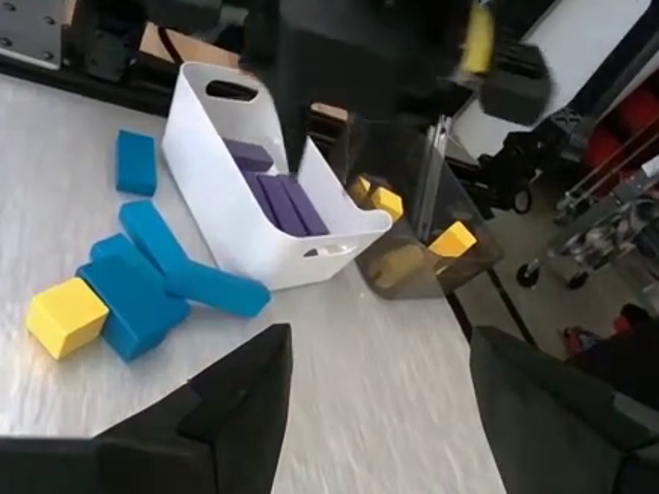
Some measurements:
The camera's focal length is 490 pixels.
Q: How wide does the yellow block at pixel (66,312) measure?
A: 1.5 inches
Q: I'd like the distance from the camera to the purple rectangular block at pixel (253,158).
A: 19.2 inches
